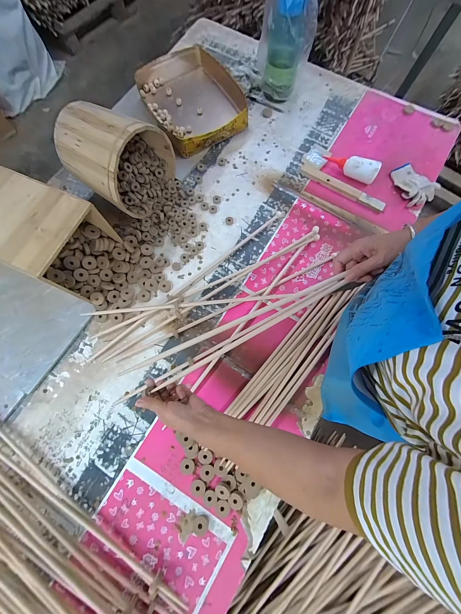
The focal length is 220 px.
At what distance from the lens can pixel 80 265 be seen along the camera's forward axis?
0.604 meters

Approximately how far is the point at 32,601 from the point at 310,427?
67.9 centimetres

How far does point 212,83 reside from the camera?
81.7cm

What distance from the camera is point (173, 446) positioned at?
550 millimetres

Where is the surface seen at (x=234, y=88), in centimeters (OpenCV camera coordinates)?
(1.5, -74.3, 76.4)

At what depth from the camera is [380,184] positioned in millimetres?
727

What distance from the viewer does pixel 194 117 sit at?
30.68 inches

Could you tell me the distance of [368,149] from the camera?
75.6 centimetres

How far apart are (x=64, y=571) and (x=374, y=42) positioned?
2551 mm

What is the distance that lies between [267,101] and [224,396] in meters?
0.989

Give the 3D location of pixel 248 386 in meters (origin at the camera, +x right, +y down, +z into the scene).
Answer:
(0.046, 0.204, 0.579)

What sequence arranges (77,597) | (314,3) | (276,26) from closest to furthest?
(77,597) → (314,3) → (276,26)

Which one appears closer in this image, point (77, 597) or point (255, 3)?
point (77, 597)

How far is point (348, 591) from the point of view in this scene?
550 millimetres

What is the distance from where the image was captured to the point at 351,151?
2.454 feet

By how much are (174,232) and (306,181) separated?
0.463 m

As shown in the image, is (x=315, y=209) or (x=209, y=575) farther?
(x=315, y=209)

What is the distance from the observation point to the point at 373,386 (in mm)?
341

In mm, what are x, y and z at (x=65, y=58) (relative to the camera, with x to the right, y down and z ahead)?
(-1215, -1832, 1658)

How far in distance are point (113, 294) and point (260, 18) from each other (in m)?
1.519

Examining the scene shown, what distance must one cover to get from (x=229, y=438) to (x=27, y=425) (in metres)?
0.555

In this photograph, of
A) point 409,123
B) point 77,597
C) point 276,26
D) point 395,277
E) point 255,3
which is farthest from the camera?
point 255,3

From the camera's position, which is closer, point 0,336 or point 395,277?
point 395,277
